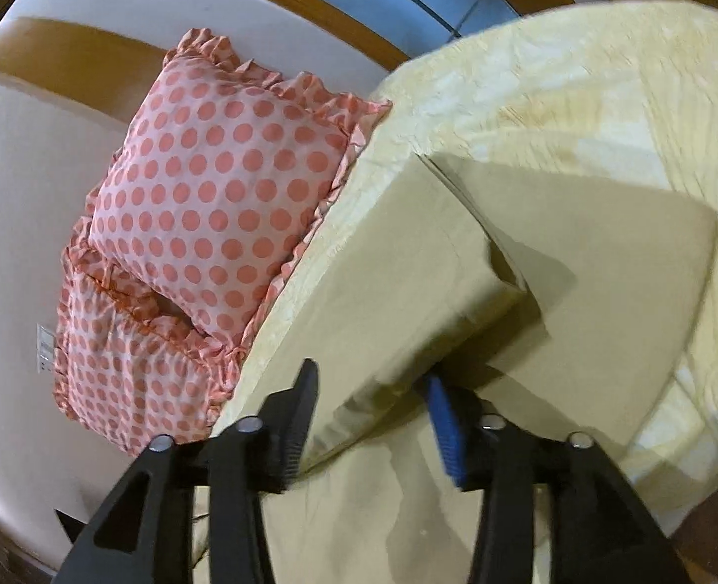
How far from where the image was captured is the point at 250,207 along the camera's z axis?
36.1 cm

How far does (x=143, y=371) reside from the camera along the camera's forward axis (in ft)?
1.519

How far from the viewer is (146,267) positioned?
390 mm

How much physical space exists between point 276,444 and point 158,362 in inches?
21.09

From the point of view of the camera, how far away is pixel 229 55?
38.6 centimetres

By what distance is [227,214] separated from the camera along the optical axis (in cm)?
36.0

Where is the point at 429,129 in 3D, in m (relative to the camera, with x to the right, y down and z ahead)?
(0.057, -0.134, 0.222)

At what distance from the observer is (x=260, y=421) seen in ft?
0.266

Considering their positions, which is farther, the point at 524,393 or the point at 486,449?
the point at 524,393

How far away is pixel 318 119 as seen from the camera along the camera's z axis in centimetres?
36.8

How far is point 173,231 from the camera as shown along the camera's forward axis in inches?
14.29

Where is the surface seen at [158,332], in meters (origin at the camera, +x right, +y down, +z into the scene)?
(-0.380, 0.076, 0.487)

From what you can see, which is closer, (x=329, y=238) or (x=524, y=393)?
(x=524, y=393)

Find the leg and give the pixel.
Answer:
[417, 283]

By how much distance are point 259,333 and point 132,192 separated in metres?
0.294

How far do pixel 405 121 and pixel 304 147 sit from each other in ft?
0.470

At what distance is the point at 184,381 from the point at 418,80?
59.2cm

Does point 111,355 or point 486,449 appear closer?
point 486,449
